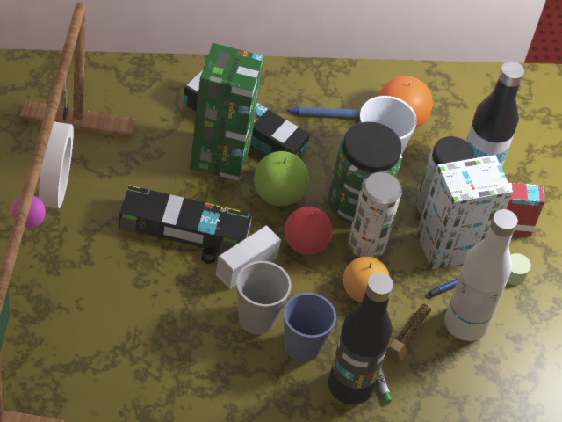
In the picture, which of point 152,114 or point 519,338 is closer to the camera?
point 519,338

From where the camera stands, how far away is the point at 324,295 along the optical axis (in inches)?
84.72

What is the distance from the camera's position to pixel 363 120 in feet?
7.380

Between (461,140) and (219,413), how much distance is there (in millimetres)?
501

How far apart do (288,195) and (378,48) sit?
22.50 inches

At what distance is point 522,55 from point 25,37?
0.834 m

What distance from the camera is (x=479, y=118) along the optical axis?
218.5 cm

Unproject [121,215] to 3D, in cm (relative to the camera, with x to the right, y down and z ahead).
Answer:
(-21.4, 0.6, 215.6)

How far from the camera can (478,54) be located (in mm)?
2712

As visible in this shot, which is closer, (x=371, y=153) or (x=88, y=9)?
(x=371, y=153)

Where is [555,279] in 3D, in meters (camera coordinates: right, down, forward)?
(0.379, 0.094, 2.214)

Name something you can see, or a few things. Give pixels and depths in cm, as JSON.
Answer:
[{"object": "cup", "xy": [307, 325], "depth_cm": 209.9}, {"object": "box", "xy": [183, 219], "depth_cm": 215.7}]

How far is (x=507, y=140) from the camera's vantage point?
220.3 cm

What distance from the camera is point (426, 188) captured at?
2207 millimetres

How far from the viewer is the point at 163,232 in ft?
7.107

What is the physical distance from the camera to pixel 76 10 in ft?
6.835

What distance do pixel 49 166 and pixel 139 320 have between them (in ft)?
0.825
